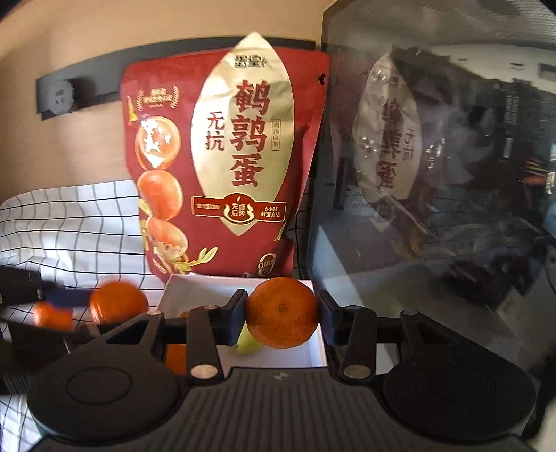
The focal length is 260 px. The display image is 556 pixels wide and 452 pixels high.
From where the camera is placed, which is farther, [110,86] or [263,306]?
[110,86]

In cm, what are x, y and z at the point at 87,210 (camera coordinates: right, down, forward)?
(-37.0, -4.6, 39.5)

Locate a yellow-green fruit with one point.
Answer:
[247,342]

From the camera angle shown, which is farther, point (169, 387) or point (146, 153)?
point (146, 153)

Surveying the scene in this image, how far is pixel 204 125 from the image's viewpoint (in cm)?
27.1

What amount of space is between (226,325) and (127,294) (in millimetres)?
104

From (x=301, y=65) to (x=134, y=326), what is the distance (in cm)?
28.9

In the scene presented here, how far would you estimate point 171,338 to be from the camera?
0.272 ft

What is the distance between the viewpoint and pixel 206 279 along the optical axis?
335 millimetres

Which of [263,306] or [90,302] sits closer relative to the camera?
[263,306]

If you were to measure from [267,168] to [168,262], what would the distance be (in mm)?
207

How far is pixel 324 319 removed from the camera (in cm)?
10.9

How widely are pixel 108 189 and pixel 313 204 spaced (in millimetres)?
357

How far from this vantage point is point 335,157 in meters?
0.320

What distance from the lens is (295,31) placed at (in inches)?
11.56

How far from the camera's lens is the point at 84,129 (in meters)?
0.327

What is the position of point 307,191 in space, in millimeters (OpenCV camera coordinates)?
(37, -61, 364)

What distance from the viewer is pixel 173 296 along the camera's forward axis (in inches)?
12.91
